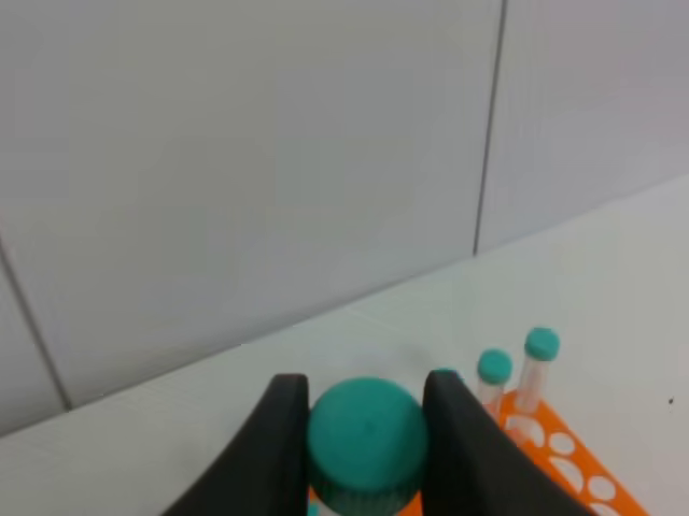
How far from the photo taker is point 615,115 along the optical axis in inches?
29.48

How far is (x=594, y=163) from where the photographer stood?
0.771 m

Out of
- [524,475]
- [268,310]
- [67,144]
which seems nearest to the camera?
[524,475]

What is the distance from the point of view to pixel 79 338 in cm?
53.8

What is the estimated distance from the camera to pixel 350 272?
0.655 m

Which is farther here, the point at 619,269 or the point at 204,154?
the point at 619,269

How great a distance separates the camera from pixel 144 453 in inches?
20.76

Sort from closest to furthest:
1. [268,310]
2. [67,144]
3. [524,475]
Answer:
[524,475]
[67,144]
[268,310]

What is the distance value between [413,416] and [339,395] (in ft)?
0.042

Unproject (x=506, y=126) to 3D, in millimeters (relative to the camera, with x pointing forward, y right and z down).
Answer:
(663, 165, -129)

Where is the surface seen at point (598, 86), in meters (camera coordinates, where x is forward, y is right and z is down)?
(0.706, 0.273, -0.179)

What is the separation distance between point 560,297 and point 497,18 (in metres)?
0.280

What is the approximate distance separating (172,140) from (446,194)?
0.294 m

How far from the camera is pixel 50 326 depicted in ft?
1.705

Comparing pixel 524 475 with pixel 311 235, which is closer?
pixel 524 475

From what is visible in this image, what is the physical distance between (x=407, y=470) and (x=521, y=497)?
2.9 cm

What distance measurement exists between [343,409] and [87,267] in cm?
44.9

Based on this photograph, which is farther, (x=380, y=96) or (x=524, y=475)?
(x=380, y=96)

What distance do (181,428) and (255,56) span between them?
30.6 cm

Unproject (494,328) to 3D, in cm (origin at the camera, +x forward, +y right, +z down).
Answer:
(63.3, 14.6, 7.2)

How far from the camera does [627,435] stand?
525mm

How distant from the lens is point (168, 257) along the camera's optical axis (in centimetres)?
54.0

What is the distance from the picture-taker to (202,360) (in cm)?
61.3
